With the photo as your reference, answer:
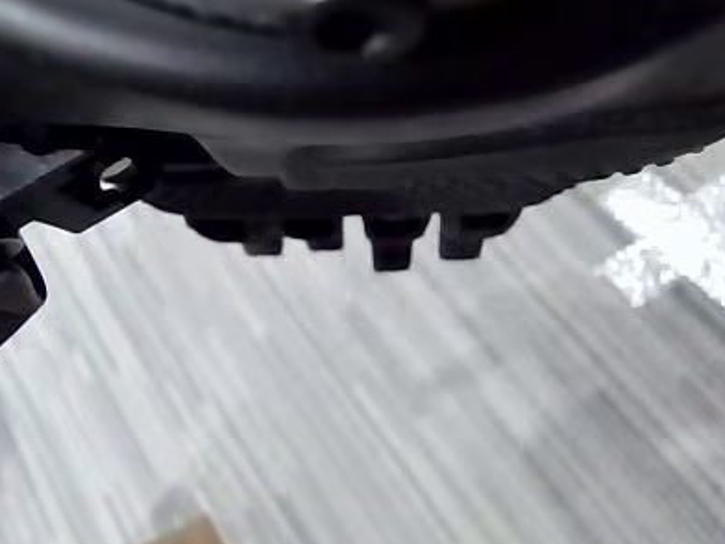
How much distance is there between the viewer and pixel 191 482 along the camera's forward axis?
96.1 centimetres

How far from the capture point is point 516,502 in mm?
718

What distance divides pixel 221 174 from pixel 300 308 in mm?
800

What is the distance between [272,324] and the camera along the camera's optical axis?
0.90 meters

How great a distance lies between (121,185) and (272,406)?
850 millimetres

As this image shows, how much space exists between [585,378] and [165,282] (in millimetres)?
704

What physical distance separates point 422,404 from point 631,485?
25.6 centimetres

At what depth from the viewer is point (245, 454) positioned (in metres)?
0.91

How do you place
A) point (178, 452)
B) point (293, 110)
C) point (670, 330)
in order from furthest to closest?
point (178, 452) → point (670, 330) → point (293, 110)

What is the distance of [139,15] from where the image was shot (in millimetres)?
50

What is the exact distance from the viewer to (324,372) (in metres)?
0.85

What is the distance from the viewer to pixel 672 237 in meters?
0.65

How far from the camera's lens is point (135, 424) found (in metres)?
1.02

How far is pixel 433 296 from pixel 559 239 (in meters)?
0.17

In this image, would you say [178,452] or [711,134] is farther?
[178,452]

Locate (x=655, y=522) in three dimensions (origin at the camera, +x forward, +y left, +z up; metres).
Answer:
(0.647, -0.321, -0.278)

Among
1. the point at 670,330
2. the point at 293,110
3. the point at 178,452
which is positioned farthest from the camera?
the point at 178,452

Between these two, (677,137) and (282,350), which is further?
(282,350)

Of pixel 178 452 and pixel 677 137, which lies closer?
pixel 677 137

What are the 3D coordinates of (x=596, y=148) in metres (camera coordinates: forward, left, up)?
(0.071, -0.027, 0.014)

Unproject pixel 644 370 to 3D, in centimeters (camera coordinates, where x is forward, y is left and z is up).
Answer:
(65.6, -30.9, -11.1)

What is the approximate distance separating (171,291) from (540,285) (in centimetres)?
63.3

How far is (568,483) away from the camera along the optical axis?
690 millimetres
